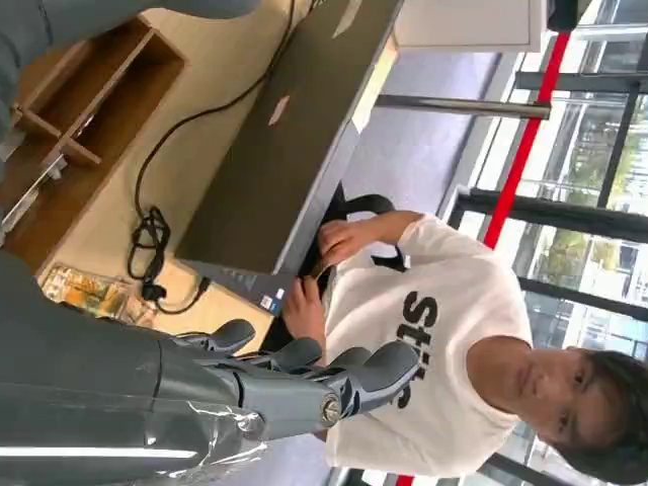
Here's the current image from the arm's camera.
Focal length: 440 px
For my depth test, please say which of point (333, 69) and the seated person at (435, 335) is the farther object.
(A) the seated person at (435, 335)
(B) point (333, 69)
A
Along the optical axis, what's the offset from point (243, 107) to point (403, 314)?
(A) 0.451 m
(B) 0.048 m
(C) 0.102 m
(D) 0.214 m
A
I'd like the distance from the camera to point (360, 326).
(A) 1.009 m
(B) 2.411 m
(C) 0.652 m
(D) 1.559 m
A
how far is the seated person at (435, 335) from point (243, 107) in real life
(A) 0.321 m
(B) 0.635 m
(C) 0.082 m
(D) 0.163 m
B
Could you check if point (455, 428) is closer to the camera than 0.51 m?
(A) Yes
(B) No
B
